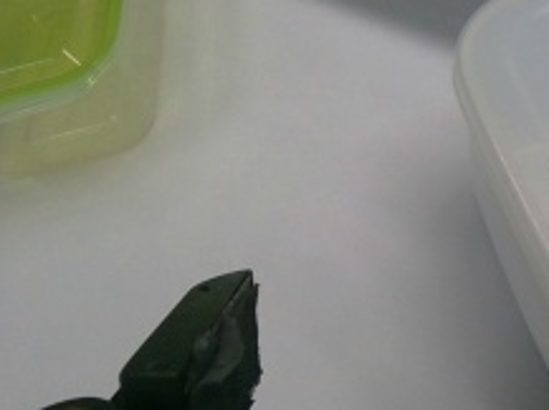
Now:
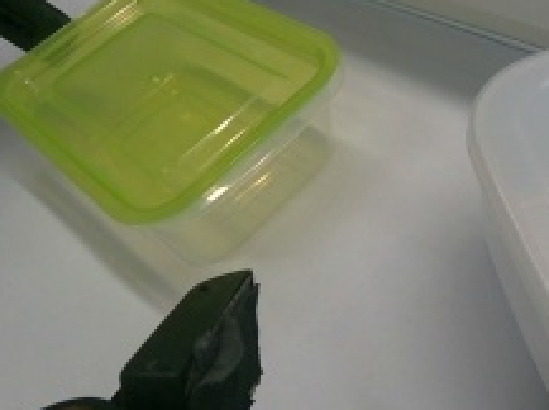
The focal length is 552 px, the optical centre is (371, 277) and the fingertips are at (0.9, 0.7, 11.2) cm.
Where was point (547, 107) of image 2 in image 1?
[540, 42]
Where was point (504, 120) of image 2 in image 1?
[495, 57]
